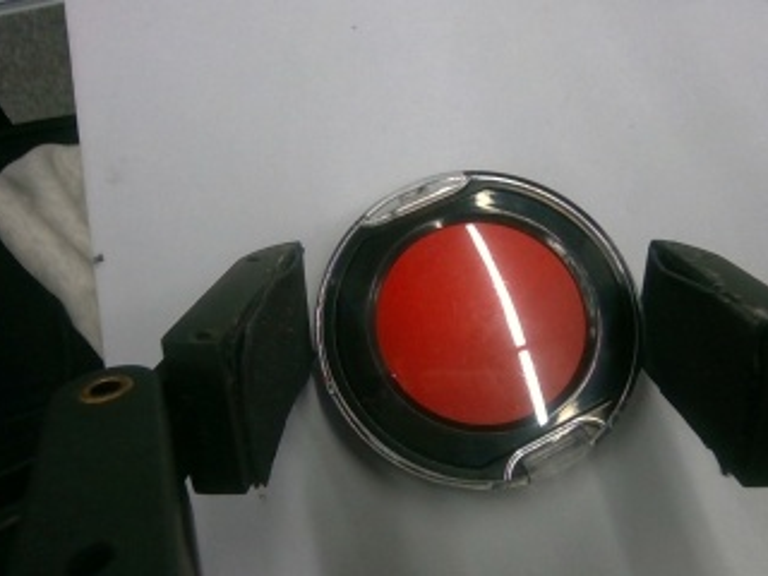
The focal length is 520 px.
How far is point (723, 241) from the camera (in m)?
0.114
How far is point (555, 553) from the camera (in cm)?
9.1
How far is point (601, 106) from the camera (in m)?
0.125
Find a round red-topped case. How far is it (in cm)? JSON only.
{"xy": [481, 327], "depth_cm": 8.9}
